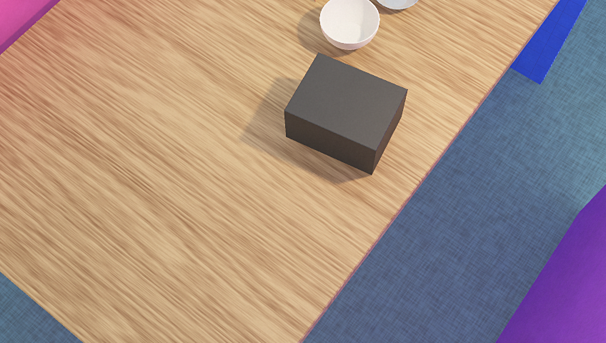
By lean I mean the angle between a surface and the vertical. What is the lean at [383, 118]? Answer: About 90 deg.
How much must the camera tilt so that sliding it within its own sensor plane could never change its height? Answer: About 24 deg.
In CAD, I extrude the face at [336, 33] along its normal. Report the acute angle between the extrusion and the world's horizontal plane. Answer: About 88 deg.
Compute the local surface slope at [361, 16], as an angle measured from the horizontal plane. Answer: About 56 deg.
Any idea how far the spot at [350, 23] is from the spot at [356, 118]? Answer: About 24.3 centimetres.
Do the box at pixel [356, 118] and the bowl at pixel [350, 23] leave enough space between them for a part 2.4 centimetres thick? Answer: Yes.
